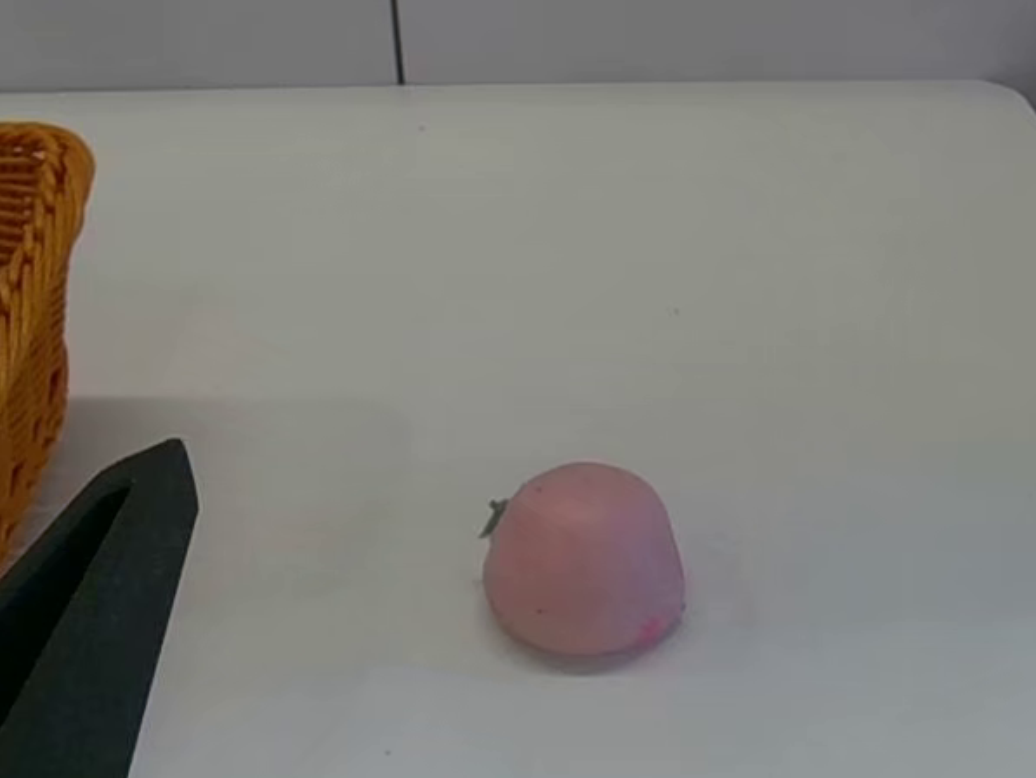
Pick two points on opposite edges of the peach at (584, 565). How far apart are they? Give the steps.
Real span ≈ 5.7 cm
Edges: (484, 596), (675, 539)
Span in pixels = √((675 - 484)² + (596 - 539)²) = 199 px
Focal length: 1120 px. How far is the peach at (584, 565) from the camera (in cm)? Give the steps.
Distance from the camera = focal length × real span / span in pixels = 1120 × 5.7 / 199 = 32.1 cm
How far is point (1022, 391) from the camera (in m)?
0.418
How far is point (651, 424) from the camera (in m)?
0.410
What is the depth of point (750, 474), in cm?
38.6
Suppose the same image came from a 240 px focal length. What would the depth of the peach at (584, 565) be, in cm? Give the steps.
Distance from the camera = focal length × real span / span in pixels = 240 × 5.7 / 199 = 6.9 cm
